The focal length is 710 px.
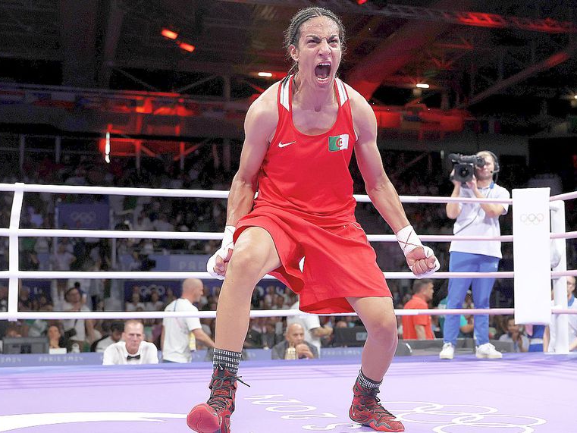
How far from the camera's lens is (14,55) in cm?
1101

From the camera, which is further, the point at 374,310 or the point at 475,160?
the point at 475,160

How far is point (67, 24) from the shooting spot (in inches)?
356

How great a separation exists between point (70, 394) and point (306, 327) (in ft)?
10.0

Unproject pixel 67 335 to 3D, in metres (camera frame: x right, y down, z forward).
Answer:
(-2.46, 1.33, 7.95)

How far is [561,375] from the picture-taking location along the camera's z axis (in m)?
2.87

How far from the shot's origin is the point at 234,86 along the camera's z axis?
480 inches

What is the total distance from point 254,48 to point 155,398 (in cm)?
888

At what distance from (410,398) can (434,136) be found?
10.6 meters

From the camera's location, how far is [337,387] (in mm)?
2540

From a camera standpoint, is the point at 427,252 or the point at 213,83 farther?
the point at 213,83

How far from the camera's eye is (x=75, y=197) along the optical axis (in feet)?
37.5

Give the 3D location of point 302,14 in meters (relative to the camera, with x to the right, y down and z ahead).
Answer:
(0.04, -0.56, 1.95)

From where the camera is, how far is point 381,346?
1849mm

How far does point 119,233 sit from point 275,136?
5.01 ft

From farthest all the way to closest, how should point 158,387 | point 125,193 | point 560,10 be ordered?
point 560,10 → point 125,193 → point 158,387

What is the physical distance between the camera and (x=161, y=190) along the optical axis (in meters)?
3.27

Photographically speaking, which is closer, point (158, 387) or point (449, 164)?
point (158, 387)

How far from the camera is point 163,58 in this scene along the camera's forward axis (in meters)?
11.1

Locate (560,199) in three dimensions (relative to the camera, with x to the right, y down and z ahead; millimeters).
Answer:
(1429, -92, 3694)

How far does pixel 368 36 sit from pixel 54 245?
17.9 ft

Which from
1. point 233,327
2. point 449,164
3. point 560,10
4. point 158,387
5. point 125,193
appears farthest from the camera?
point 449,164

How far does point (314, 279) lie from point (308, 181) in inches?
10.5
